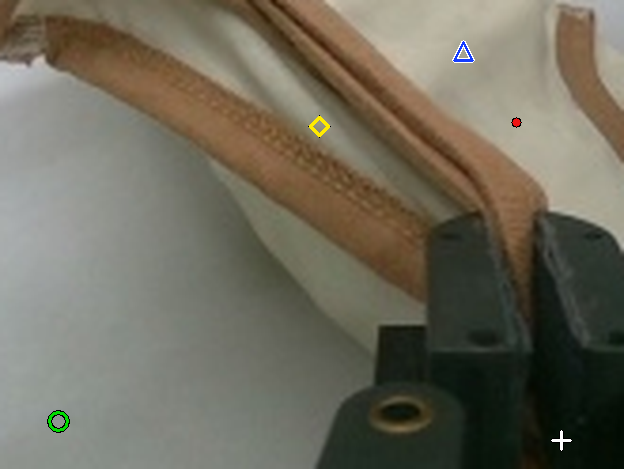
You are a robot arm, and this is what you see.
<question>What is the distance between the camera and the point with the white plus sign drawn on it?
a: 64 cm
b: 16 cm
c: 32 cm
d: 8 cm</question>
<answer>d</answer>
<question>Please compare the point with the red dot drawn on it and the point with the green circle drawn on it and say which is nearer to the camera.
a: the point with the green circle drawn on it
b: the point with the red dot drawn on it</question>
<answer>a</answer>
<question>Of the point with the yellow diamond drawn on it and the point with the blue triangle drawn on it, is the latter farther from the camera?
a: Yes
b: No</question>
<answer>a</answer>
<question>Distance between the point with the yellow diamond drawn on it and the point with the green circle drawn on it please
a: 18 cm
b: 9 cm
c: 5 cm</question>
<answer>b</answer>
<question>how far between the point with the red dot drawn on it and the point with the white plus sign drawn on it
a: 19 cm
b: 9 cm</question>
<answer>a</answer>
